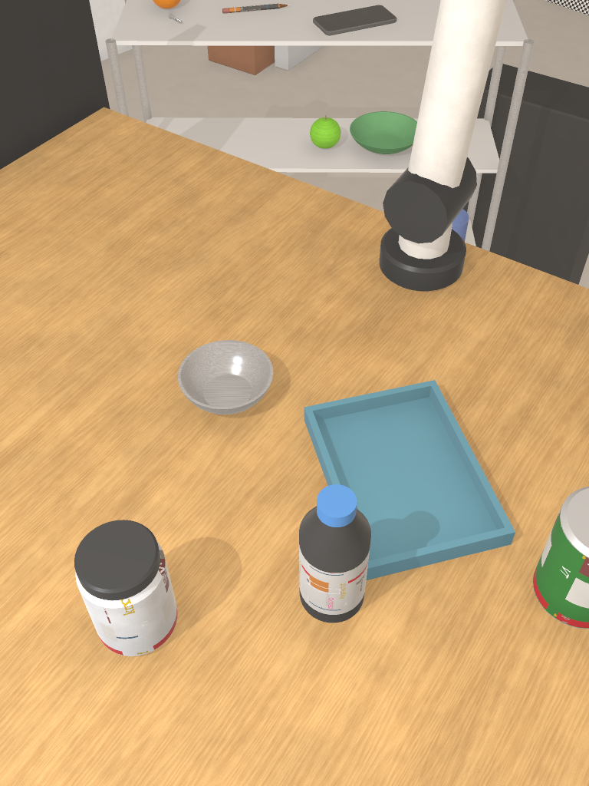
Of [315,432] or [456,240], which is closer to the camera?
[315,432]

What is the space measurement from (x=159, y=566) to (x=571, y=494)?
331mm

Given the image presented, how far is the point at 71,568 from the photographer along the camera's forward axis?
723 mm

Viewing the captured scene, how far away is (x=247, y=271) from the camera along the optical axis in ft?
3.289

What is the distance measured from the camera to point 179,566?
2.373 ft

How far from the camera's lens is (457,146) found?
0.849 m

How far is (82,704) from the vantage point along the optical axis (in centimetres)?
64.0

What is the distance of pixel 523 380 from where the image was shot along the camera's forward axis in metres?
0.873

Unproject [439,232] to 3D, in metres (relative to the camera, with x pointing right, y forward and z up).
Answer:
(0.164, 0.903, 0.181)

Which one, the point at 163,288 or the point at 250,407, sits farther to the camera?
the point at 163,288

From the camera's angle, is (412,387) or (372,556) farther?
(412,387)

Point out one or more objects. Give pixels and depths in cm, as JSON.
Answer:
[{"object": "tray", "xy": [409, 477], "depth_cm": 78.4}, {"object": "bottle", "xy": [333, 556], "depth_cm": 61.1}]

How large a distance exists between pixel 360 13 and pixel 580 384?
1.036 metres

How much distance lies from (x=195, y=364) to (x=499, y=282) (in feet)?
1.289

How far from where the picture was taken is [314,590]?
25.72 inches

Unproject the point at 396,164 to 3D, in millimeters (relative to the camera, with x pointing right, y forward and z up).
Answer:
(220, 1724, 490)

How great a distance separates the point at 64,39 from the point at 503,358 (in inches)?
30.89

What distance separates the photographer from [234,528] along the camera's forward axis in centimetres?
75.0
